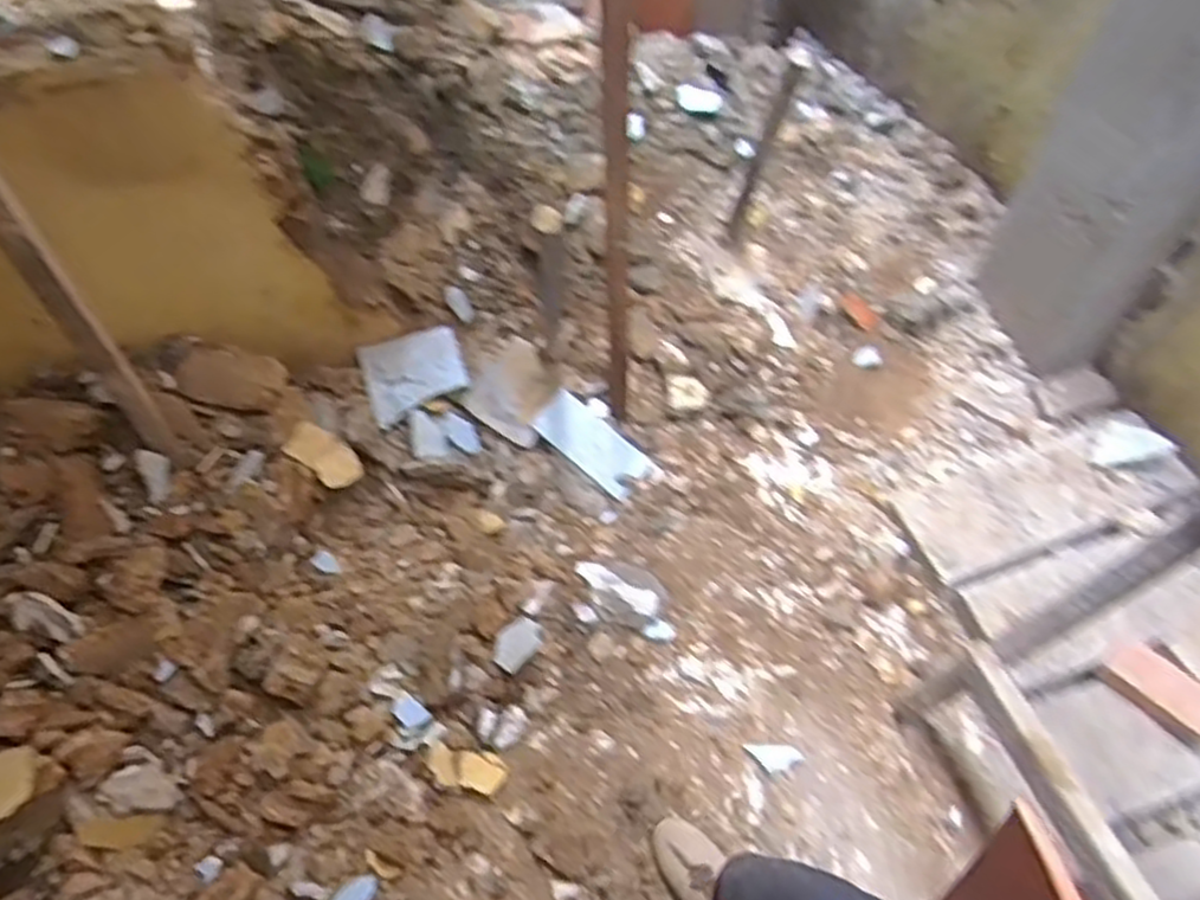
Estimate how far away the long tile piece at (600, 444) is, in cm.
176.3
